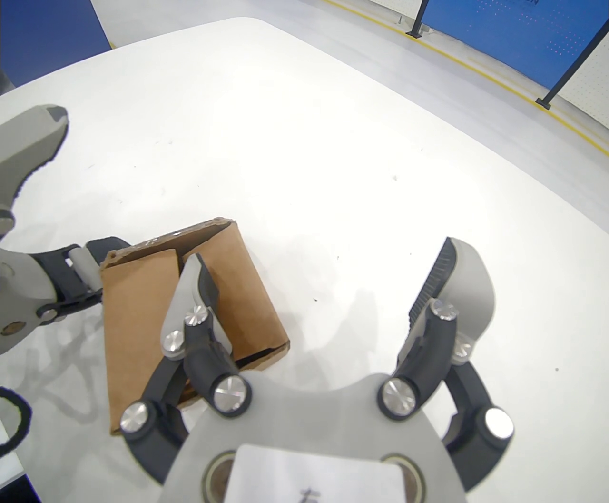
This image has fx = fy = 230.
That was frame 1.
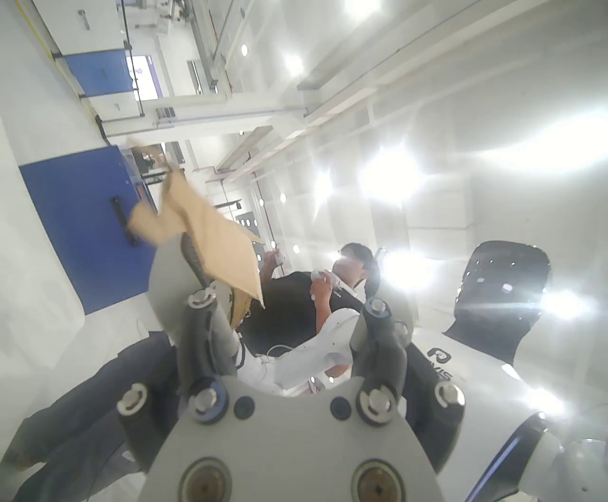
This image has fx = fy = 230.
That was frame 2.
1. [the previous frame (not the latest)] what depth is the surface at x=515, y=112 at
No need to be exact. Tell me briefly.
The surface at x=515, y=112 is at a depth of 189 cm.
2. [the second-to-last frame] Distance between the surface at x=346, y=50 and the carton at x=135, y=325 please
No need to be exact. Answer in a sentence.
From the surface at x=346, y=50 to the carton at x=135, y=325 it is 271 cm.
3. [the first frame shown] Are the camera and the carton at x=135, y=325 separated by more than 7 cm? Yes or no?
Yes.
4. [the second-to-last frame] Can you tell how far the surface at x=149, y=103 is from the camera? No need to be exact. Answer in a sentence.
The camera sees the surface at x=149, y=103 at a depth of 30 cm.
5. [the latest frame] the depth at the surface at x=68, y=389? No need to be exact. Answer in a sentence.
Relative to the camera, the surface at x=68, y=389 sits at a depth of 125 cm.
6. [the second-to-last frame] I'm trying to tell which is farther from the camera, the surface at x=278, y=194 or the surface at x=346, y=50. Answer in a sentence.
For the surface at x=278, y=194 versus the surface at x=346, y=50, the deeper object is the surface at x=346, y=50.
